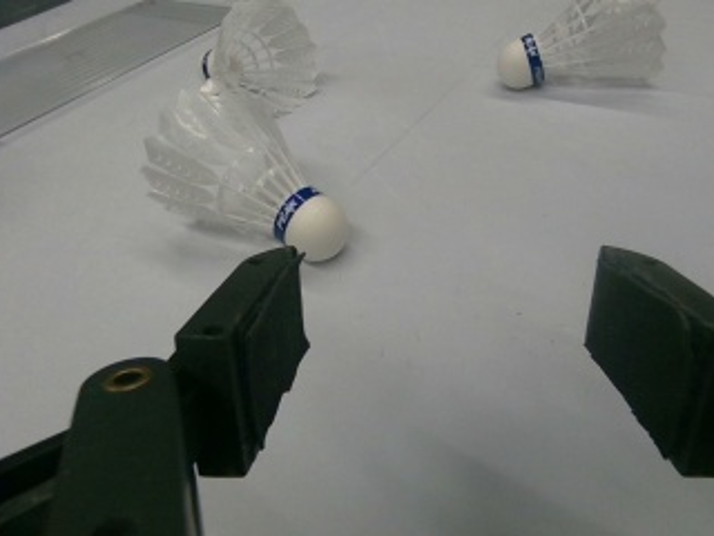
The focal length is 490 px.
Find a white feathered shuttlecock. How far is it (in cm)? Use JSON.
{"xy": [262, 56], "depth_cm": 29.4}
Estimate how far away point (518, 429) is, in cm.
13.9
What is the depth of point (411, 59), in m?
0.32
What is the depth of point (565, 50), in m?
0.26
